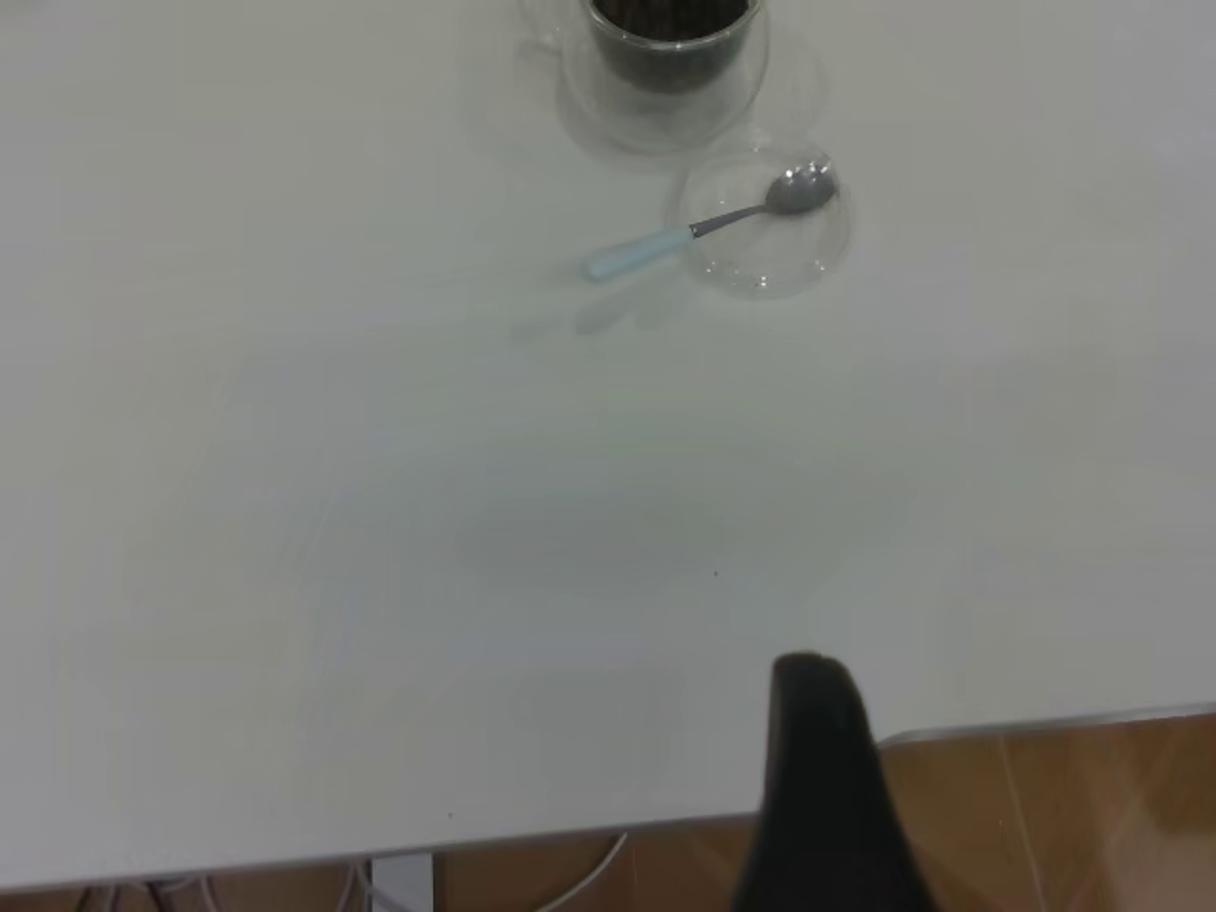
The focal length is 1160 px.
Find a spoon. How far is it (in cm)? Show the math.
Position in the image: (800, 190)
Edge pixels: (583, 263), (834, 179)
Apparent size = sqrt((834 - 583)^2 + (263 - 179)^2) = 265 px
True size: about 13.1 cm
Depth = focal length * true size / apparent size = 1160 * 13.1 / 265 = 57.3 cm
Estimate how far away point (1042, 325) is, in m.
0.541
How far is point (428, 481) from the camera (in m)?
0.510
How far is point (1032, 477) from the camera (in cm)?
50.9
